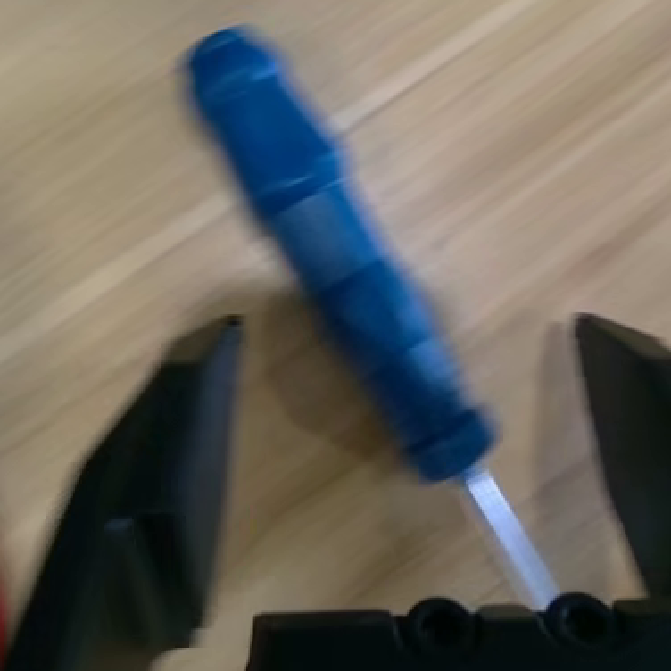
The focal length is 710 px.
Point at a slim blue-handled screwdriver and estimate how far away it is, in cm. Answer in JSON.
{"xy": [343, 275], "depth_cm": 10.9}
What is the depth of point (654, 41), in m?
0.140
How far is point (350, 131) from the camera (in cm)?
13.2
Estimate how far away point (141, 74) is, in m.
0.127
